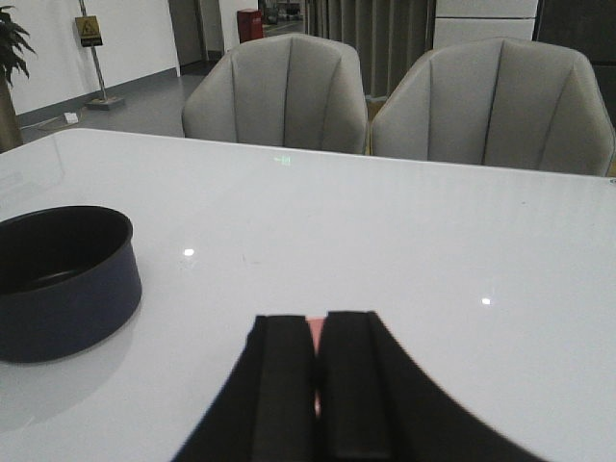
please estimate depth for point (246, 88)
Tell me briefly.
Maybe 121 cm.

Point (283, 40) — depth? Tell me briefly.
120 cm or so.

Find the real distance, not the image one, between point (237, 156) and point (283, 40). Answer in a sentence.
I'd say 44 cm.

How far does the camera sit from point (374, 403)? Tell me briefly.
Close to 8 cm.

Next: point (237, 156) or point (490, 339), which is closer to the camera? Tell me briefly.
Closer: point (490, 339)

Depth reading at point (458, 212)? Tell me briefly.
67 cm.

